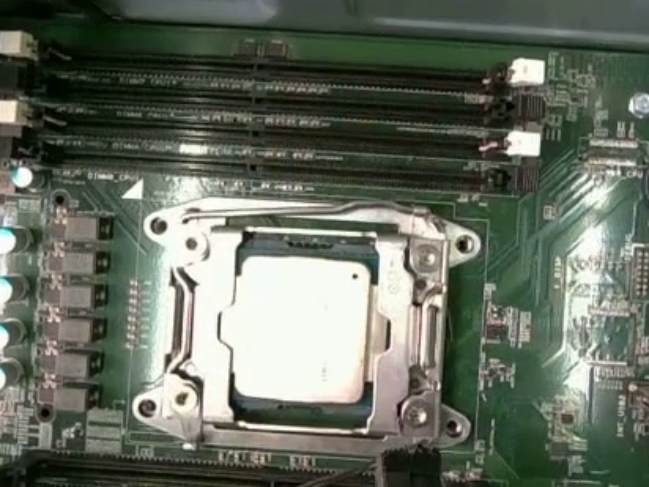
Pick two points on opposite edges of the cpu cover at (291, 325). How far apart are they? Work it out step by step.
True span ≈ 8.2 cm
Opposite edges: (169, 321), (444, 332)
Apparent span = √((444 − 169)² + (332 − 321)²) = 275 px
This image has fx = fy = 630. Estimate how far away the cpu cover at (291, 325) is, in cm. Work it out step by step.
Distance = focal length × true span ÷ apparent span = 630 × 8.2 ÷ 275 = 18.8 cm
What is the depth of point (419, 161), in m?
0.190
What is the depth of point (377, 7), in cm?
17.5
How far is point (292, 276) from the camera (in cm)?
18.4
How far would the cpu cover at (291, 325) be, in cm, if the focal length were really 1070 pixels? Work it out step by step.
Distance = focal length × true span ÷ apparent span = 1070 × 8.2 ÷ 275 = 31.9 cm
